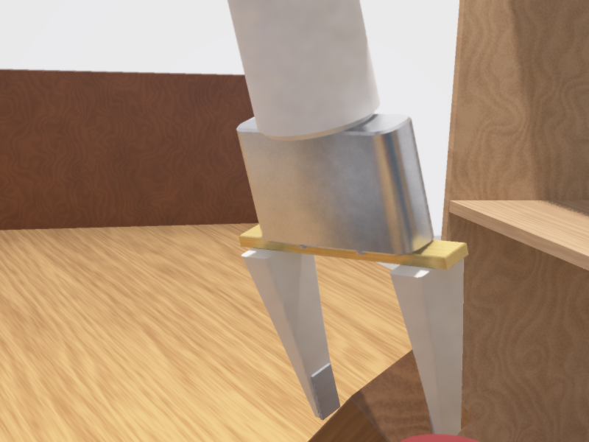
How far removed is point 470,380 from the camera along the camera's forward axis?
32.61 inches

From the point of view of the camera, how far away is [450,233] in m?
0.804

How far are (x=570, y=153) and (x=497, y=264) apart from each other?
83mm

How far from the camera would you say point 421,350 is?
57.3cm

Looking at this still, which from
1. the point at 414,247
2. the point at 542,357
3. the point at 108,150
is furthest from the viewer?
the point at 108,150

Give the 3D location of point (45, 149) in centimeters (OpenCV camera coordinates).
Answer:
(-34.8, -9.9, 183.8)

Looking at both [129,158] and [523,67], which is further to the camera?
[129,158]

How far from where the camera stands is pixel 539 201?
815mm

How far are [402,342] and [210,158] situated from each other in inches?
25.63

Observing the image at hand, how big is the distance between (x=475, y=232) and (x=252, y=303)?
71.6 cm

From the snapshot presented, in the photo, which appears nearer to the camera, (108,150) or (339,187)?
(339,187)

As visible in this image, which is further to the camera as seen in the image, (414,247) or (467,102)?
(467,102)

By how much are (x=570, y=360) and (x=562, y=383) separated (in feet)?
0.052

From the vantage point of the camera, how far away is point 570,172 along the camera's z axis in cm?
82.4

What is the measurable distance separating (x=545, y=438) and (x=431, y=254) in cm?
34.3

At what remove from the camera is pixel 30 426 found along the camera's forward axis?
1.065 meters

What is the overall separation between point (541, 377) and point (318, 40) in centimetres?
38.3

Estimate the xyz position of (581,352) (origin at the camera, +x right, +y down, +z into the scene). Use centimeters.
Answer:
(18.6, 8.5, 85.2)

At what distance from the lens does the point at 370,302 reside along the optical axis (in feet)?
5.056

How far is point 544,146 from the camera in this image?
814mm

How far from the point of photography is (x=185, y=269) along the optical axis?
1654 mm

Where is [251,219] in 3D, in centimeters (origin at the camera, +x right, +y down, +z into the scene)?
(-6.5, -0.3, 198.8)

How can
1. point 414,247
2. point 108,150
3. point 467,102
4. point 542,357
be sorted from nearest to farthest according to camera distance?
point 414,247, point 467,102, point 542,357, point 108,150
